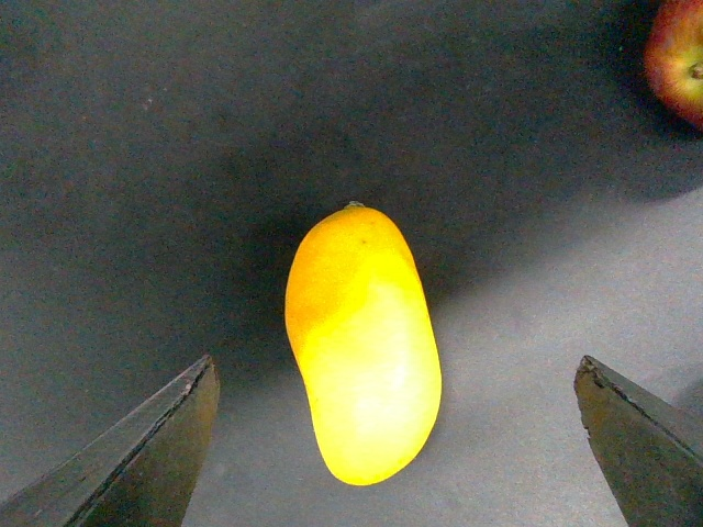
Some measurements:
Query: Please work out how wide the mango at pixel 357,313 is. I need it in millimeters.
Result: It's about 58 mm across.
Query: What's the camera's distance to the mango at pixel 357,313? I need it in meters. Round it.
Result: 0.17 m.
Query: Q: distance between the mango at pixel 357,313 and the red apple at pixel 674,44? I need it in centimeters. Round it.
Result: Estimated: 17 cm.
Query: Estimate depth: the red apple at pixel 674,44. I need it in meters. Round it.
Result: Roughly 0.18 m from the viewpoint.
